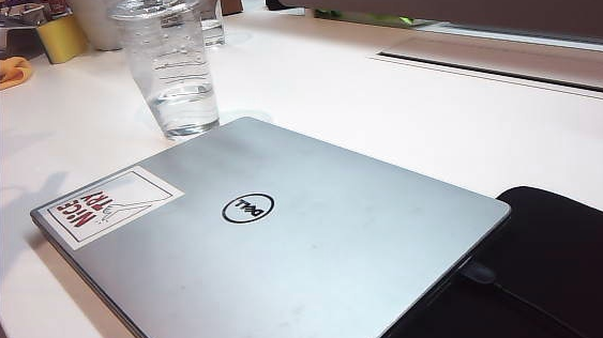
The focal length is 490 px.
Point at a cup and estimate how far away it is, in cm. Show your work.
Pixel: (162, 40)
Edges: (131, 73), (204, 55)
Size in the image = √((204 − 131)² + (73 − 55)²) = 75 px
Real size ≈ 7.9 cm
Distance = focal length × real size ÷ size in the image = 490 × 7.9 ÷ 75 = 51.6 cm
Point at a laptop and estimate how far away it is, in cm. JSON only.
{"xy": [257, 240], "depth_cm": 33.8}
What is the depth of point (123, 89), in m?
0.745
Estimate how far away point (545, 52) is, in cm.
66.4
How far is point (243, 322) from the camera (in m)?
0.274
